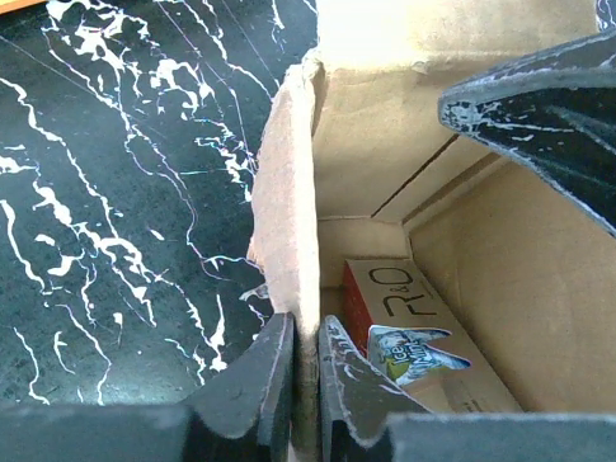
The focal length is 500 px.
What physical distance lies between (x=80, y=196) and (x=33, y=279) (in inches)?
2.40

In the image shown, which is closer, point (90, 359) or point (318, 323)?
point (318, 323)

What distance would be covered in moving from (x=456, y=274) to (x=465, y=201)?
41 millimetres

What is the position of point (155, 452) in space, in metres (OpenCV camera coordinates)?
(-0.011, 0.015, 0.033)

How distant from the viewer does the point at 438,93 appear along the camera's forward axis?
0.529 ft

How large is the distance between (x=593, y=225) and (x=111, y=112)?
0.299m

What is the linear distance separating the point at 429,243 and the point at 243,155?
14.4 cm

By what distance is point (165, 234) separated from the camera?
33.3cm

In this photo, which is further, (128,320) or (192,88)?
(192,88)

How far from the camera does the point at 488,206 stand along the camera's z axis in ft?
0.777

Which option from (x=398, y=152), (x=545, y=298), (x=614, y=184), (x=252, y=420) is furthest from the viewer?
(x=398, y=152)

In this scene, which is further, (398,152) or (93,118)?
(93,118)

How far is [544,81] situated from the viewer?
0.361ft

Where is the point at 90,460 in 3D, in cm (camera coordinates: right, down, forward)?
(-1.4, 1.5, 3.1)

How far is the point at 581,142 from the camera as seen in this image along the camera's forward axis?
120mm

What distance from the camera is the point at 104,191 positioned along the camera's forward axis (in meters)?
0.330

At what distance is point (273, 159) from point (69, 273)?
0.222 meters

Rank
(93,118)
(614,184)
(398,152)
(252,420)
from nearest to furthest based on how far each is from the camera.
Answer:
(252,420) < (614,184) < (398,152) < (93,118)

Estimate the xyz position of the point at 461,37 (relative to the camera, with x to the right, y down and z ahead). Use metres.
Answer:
(0.045, -0.057, 0.148)

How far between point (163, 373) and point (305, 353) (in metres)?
0.219

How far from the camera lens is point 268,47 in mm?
374

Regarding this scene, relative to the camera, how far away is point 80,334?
310mm

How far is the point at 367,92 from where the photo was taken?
0.158m
